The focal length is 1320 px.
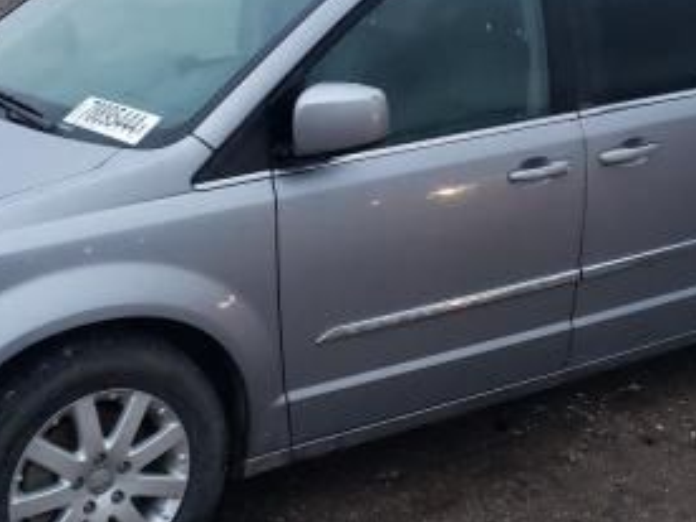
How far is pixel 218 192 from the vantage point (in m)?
3.34

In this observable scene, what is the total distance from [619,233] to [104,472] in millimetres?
1843

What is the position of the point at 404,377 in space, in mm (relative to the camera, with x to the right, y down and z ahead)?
(164, 335, 3812)

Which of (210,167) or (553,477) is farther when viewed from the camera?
(553,477)

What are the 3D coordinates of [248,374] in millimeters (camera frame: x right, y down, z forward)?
(-262, 298, 3471)

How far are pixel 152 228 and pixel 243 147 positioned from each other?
1.12ft

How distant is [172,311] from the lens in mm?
3256

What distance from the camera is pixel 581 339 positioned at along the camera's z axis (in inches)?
168

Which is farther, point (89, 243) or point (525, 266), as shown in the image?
point (525, 266)

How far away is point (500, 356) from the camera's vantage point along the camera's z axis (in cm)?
404

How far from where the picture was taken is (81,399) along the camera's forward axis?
10.5ft

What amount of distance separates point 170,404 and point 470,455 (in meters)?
1.37

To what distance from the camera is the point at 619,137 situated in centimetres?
414

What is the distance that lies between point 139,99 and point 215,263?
1.87 feet

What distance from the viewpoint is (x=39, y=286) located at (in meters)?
3.07

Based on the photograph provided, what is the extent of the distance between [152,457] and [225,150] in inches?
31.7

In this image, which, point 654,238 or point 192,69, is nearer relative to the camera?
point 192,69

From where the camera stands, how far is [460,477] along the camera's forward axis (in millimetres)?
4214

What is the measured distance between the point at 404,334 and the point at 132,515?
929 mm

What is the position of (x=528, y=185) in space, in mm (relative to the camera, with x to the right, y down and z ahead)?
(536, -225, 3921)

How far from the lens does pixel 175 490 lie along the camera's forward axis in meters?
3.41
